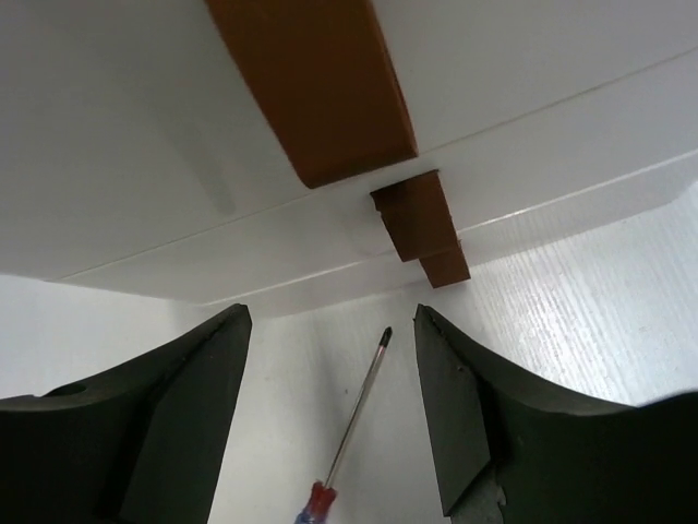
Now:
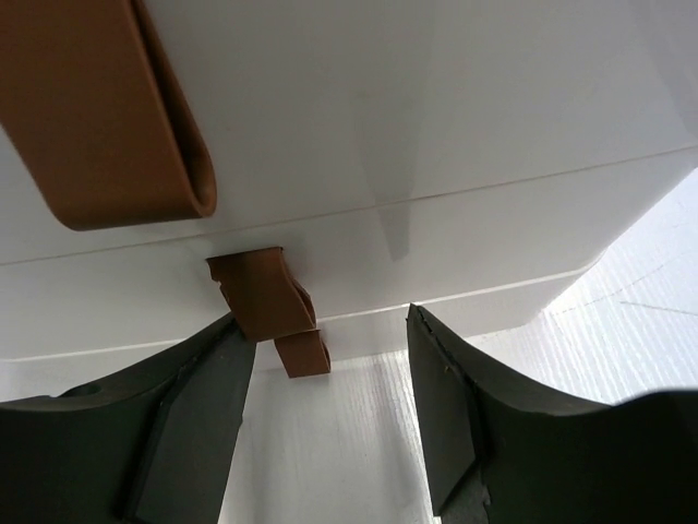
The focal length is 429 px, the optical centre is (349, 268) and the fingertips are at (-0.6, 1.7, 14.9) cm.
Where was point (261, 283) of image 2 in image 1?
[415, 204]
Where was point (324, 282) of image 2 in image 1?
[465, 192]
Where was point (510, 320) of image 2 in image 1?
[653, 200]
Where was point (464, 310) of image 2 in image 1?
[599, 200]
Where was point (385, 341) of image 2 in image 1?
[519, 241]
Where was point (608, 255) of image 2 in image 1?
out of view
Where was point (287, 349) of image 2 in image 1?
[430, 262]
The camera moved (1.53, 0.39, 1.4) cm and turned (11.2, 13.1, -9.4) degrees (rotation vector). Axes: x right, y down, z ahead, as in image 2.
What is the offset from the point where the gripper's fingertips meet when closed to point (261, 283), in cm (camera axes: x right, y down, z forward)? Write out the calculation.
Match in image 1: (415, 204)
Lens distortion: small
Without the rotation = (415, 204) rotated by (-11.2, -13.1, 9.4) degrees = (319, 292)
Disparity in x = 319 - 261 = 58 px
Pixels from centre = 319 - 349 = -30 px
Depth = (focal length * move right - pixels from centre * move ahead) / disparity = (429 * 1.53 - (-30) * 1.4) / 58 = (656.37 - (-42)) / 58 = 698.37 / 58 = 12.0 cm
Right of the camera = (x - centre x) * depth / focal length = (261 - 349) * 12.0 / 429 = -2.5 cm
Down from the camera = (y - centre y) * depth / focal length = (283 - 268) * 12.0 / 429 = 0.4 cm
Offset = (right, down, depth) - fingertips = (-2.5, 0.4, 12.0) - (-0.6, 1.7, 14.9) = (-1.9, -1.3, -2.9) cm
Would closing now pinch that exact spot? no
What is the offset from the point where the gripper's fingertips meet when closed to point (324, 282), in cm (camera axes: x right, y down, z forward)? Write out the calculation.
Match in image 1: (465, 192)
Lens distortion: small
Without the rotation = (465, 192) rotated by (-11.2, -13.1, 9.4) degrees = (367, 289)
Disparity in x = 367 - 324 = 43 px
Pixels from centre = 367 - 349 = 18 px
Depth = (focal length * move right - pixels from centre * move ahead) / disparity = (429 * 1.53 - 18 * 1.4) / 43 = (656.37 - 25.2) / 43 = 631.17 / 43 = 14.7 cm
Right of the camera = (x - centre x) * depth / focal length = (324 - 349) * 14.7 / 429 = -0.9 cm
Down from the camera = (y - centre y) * depth / focal length = (282 - 268) * 14.7 / 429 = 0.5 cm
Offset = (right, down, depth) - fingertips = (-0.9, 0.5, 14.7) - (-0.6, 1.7, 14.9) = (-0.3, -1.2, -0.2) cm
Would closing now pinch that exact spot? maybe
